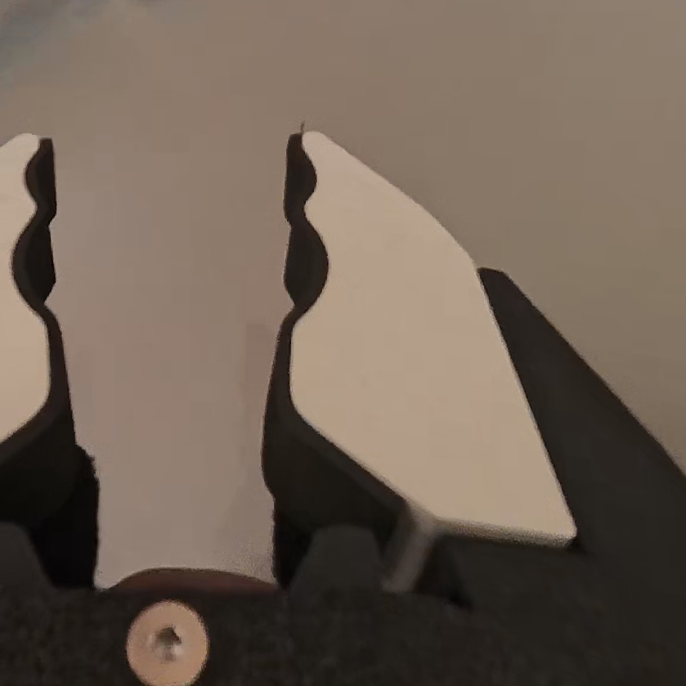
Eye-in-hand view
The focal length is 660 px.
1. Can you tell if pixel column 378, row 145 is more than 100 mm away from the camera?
yes
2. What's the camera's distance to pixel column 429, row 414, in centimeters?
Estimated at 7.9 cm.
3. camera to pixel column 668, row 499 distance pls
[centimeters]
Its depth is about 7.8 cm.
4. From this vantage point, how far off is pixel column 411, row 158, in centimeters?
Maybe 24.2 cm.
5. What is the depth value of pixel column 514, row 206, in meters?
Close to 0.225 m.
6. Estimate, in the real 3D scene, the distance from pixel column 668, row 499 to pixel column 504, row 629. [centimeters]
They're about 2.4 cm apart.
